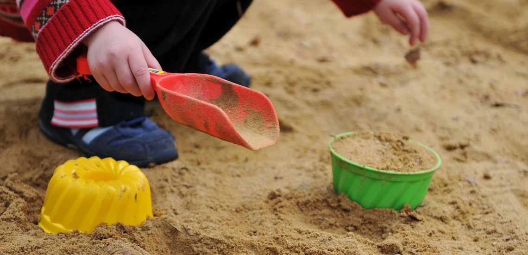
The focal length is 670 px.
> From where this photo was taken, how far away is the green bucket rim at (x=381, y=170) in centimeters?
68.2
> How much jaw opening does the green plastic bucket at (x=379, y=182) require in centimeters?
10.0
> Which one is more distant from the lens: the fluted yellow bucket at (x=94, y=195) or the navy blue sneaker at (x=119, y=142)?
navy blue sneaker
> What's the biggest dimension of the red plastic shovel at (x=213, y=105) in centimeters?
20.9
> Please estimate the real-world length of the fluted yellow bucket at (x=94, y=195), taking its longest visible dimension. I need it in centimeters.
10.5
